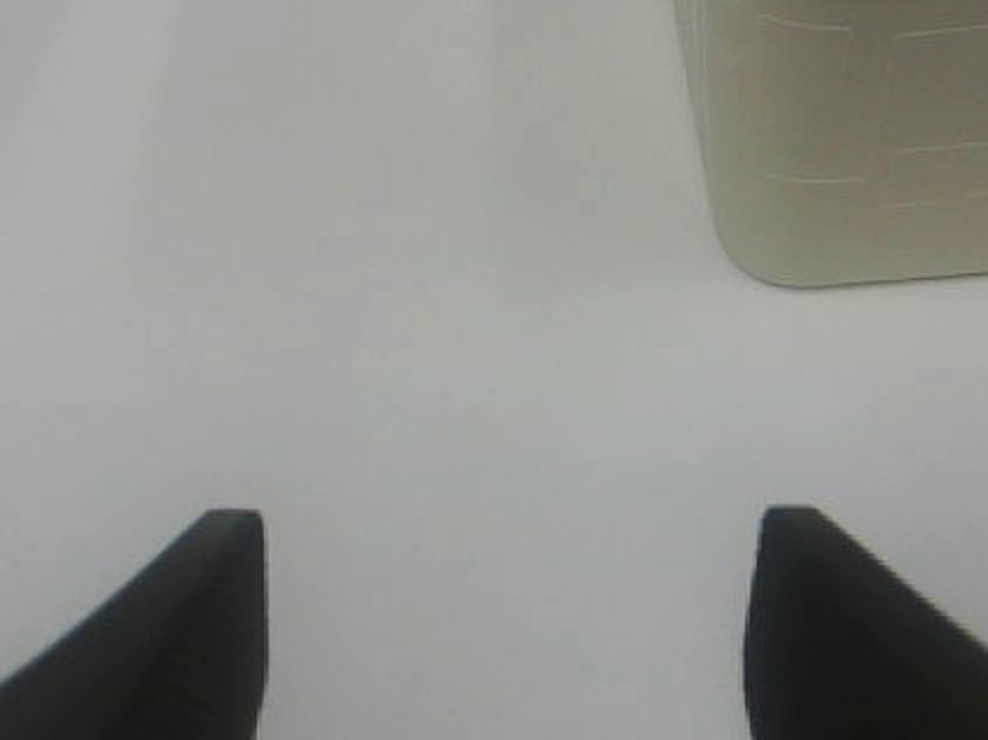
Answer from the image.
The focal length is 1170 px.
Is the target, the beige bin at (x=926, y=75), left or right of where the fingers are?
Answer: Right.
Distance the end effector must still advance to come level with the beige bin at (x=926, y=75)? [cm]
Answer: 21.5 cm.
